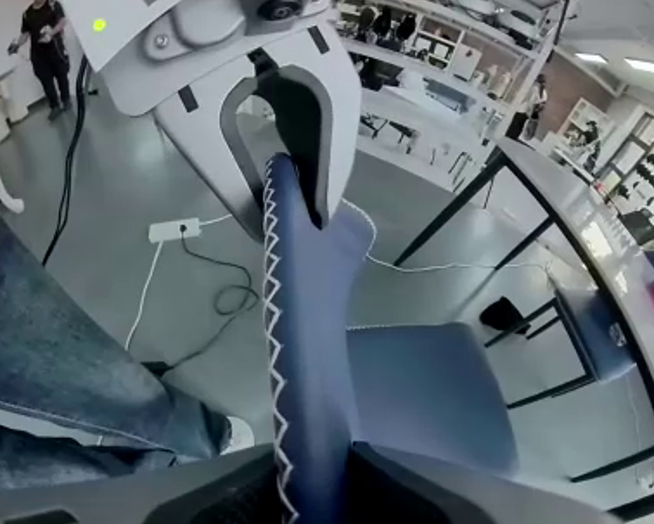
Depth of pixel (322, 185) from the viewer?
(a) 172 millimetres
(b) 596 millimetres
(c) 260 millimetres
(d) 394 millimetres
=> a
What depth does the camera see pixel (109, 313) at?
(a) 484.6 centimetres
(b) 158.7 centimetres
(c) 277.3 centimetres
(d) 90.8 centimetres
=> d
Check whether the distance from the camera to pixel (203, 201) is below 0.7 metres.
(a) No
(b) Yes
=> a
